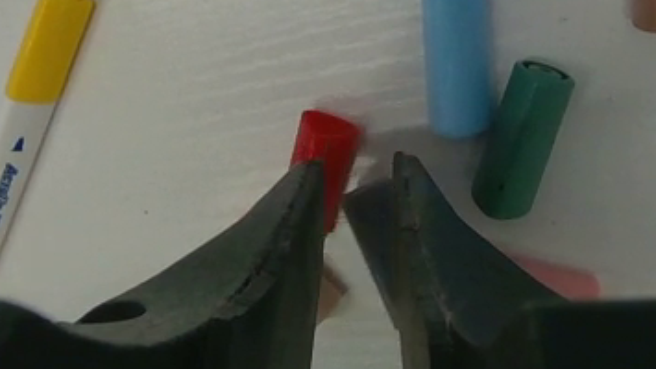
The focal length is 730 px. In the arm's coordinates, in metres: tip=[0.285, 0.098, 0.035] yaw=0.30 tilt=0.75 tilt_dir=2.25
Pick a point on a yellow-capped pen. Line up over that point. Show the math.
Yellow-capped pen: at (60, 19)
Going straight down, the gripper lands at: (377, 157)
Error right in the image ≈ -0.076 m
Error up in the image ≈ 0.030 m
Image right, in the arm's axes = (cos(yaw), sin(yaw)) = (cos(0.30), sin(0.30)) = (0.955, 0.296)
Image up, in the arm's axes = (-sin(yaw), cos(yaw)) = (-0.296, 0.955)
Move = error right · image right + error up · image up = -0.076 · (0.955, 0.296) + 0.030 · (-0.296, 0.955) = (-0.081, 0.006) m
New position = tip + move = (0.285, 0.098) + (-0.081, 0.006) = (0.204, 0.104) m
Length of the move = √((-0.081)² + 0.006²) = 0.081 m
Lined up already (within 0.02 m)? 0.081 ≥ 0.02, so no
